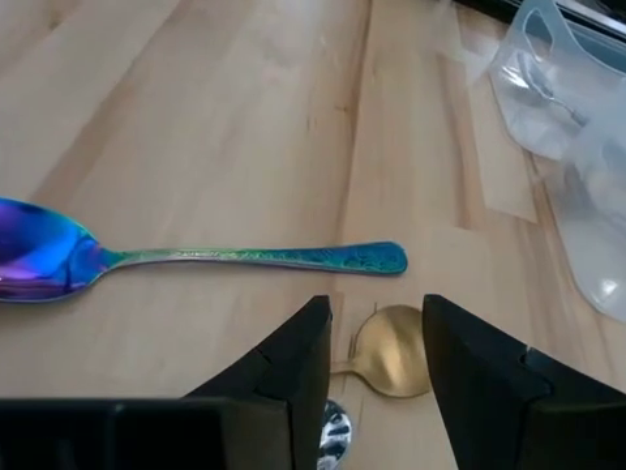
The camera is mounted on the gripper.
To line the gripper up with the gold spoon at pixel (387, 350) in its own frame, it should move 1 cm right and 5 cm down.
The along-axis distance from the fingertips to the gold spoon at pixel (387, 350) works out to 6 cm.
